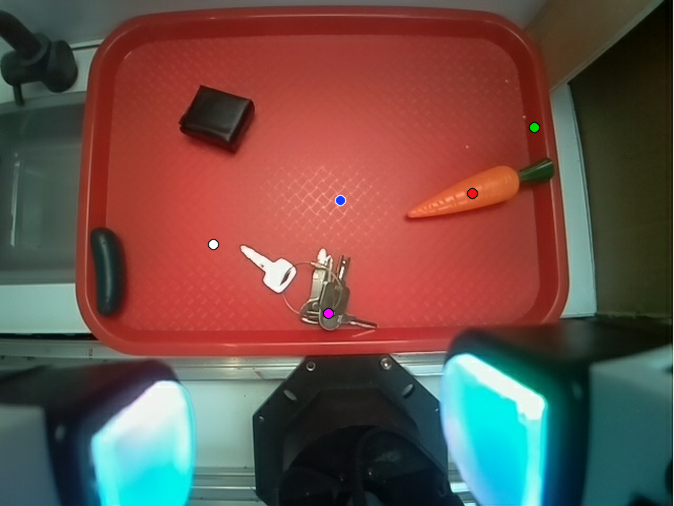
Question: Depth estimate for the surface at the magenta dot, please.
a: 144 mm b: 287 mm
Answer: b

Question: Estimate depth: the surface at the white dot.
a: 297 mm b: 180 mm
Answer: a

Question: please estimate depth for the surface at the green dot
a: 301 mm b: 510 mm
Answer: a

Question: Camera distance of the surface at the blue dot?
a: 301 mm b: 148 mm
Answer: a

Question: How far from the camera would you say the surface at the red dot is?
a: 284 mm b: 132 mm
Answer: a

